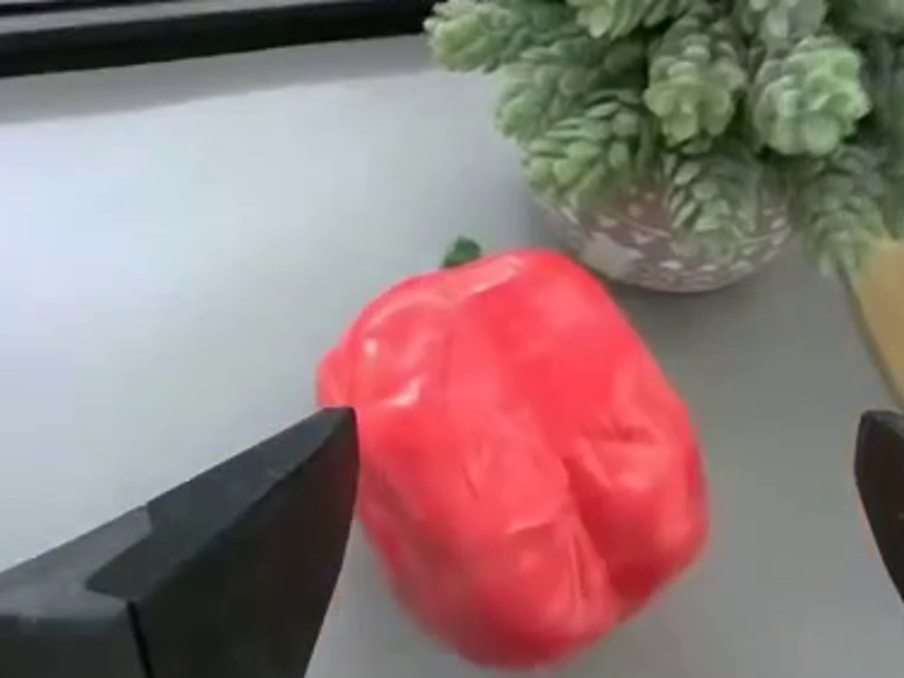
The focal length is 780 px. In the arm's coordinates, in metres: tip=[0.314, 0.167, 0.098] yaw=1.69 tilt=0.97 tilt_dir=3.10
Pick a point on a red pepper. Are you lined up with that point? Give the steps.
Red pepper: pixel (514, 456)
Spot straight below the gripper: (552, 527)
Gap right in the image ≈ -0.008 m
Gap up in the image ≈ 0.012 m
Image right, in the arm's axes = (cos(yaw), sin(yaw)) = (cos(1.69), sin(1.69)) = (-0.119, 0.993)
Image up, in the arm's axes = (-sin(yaw), cos(yaw)) = (-0.993, -0.119)
Move = gap right × image right + gap up × image up = -0.008 × (-0.119, 0.993) + 0.012 × (-0.993, -0.119) = (-0.011, -0.009) m
New position = tip + move = (0.314, 0.167) + (-0.011, -0.009) = (0.303, 0.158) m
Length of the move = √((-0.011)² + (-0.009)²) = 0.014 m
Lined up (within 0.02 m)? 0.014 < 0.02, so yes
